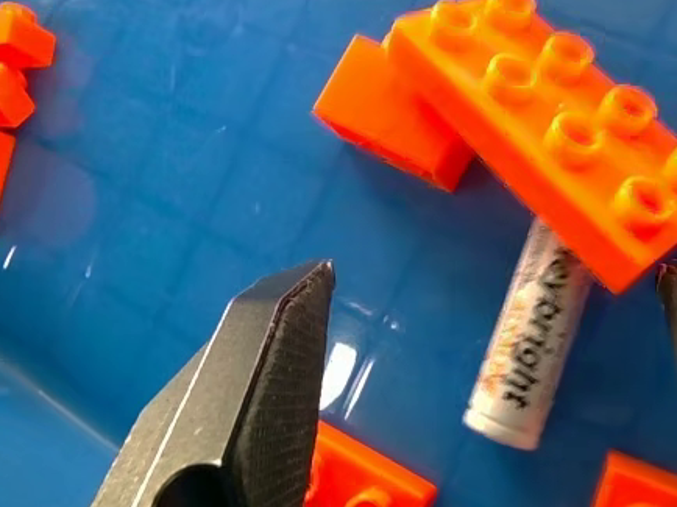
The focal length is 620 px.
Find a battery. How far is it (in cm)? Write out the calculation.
Location: (510, 400)
Endpoints: (496, 323), (568, 348)
Apparent span = sqrt((568 - 496)^2 + (348 - 323)^2) = 76 px
Physical span: about 1.4 cm
Distance from the camera = focal length * physical span / apparent span = 620 * 1.4 / 76 = 11.4 cm
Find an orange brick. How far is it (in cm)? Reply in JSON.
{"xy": [573, 141], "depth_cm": 10.0}
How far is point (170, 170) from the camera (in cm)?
16.3
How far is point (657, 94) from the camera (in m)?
0.126
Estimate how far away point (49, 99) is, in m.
0.181
